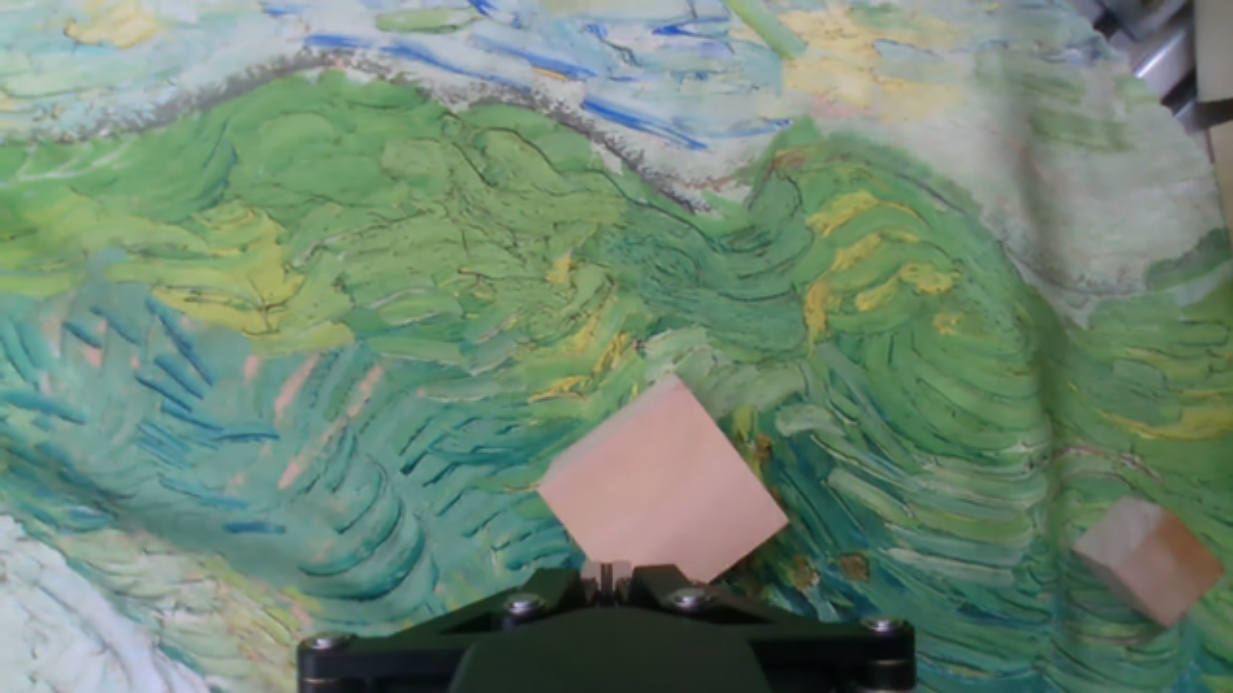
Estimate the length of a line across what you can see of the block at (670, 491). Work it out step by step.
Actual span ~ 6.0 cm
Endpoints: (586, 555), (731, 446)
Span in the image = sqrt((731 - 586)**2 + (555 - 446)**2) = 181 px
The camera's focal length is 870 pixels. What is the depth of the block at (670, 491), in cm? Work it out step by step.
Depth = focal length * actual span / span in the image = 870 * 6.0 / 181 = 28.8 cm
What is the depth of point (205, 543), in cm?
34.3
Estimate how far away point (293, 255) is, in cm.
34.0
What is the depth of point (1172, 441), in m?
0.346
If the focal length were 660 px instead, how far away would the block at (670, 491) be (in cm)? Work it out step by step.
Depth = focal length * actual span / span in the image = 660 * 6.0 / 181 = 21.9 cm
